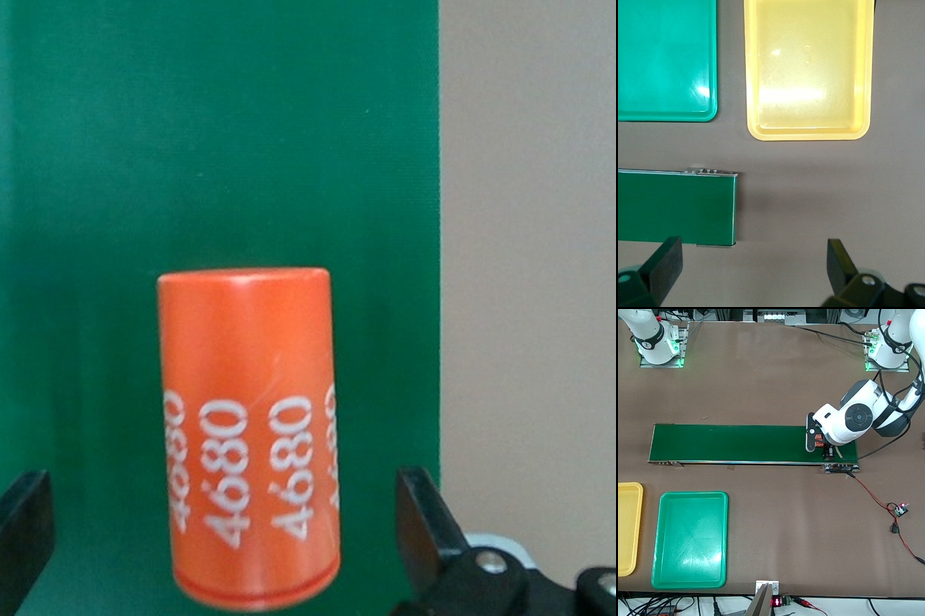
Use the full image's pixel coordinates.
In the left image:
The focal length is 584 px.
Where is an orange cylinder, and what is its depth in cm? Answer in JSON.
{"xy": [248, 436], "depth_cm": 11.8}
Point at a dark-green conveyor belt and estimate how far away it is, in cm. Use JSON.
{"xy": [185, 121], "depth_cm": 17.3}
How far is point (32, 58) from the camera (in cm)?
16.3
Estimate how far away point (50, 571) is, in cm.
16.6
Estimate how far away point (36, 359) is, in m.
0.166
